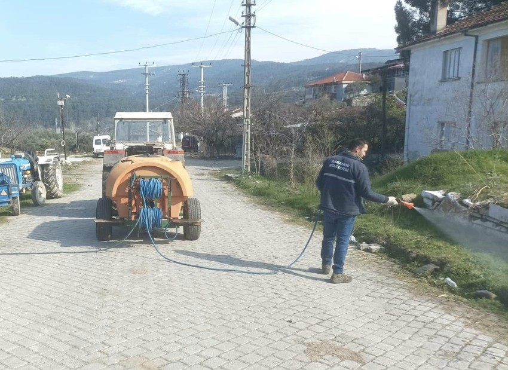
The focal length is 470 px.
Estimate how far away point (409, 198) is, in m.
9.539
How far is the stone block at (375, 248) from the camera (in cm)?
784.8
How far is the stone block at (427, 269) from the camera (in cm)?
652.9
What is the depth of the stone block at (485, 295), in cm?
553.5
